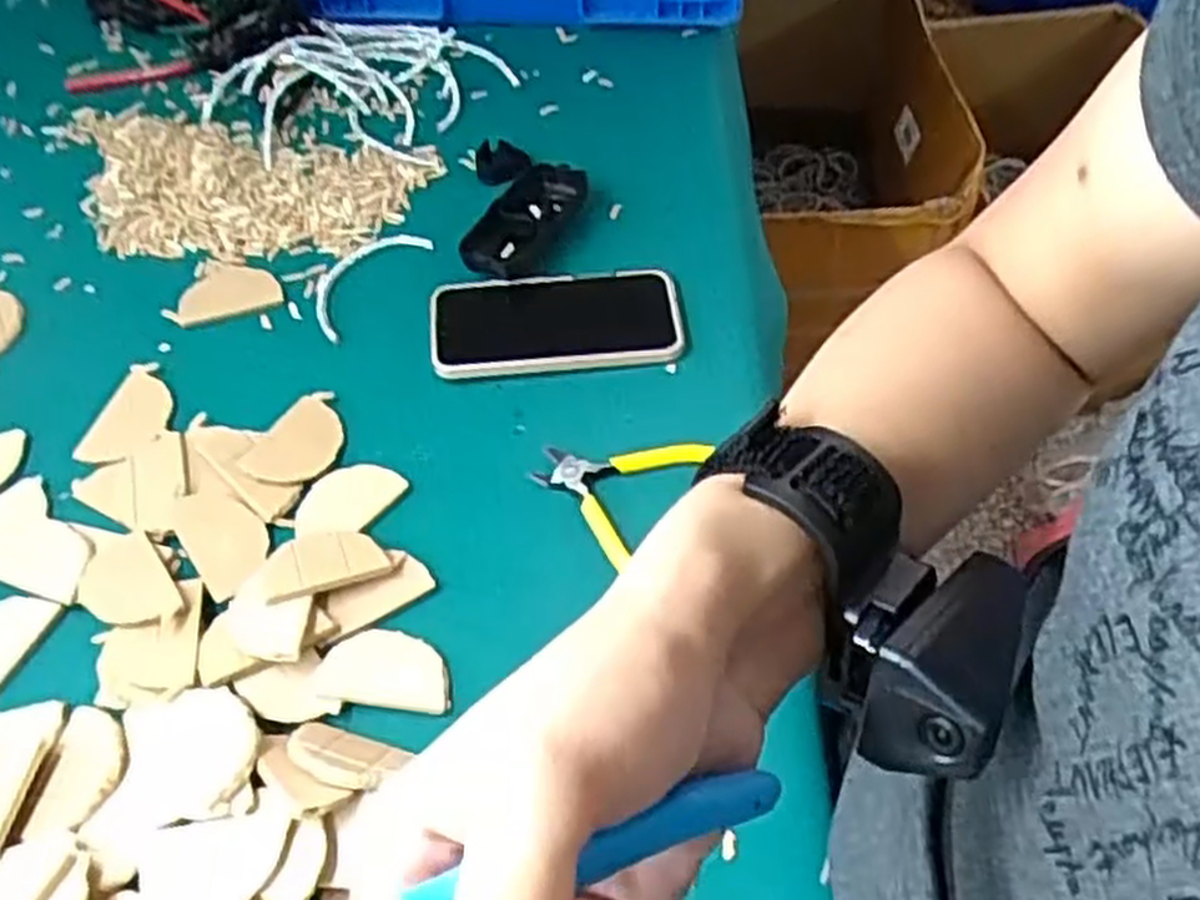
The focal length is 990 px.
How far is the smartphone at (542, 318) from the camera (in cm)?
66.3
